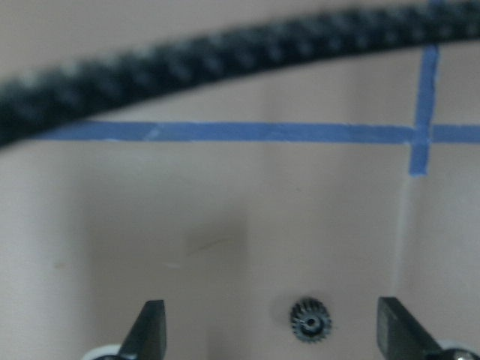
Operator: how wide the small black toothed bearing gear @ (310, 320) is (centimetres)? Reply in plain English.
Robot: Width-wise, the small black toothed bearing gear @ (310, 320) comes in at 2.1 cm.
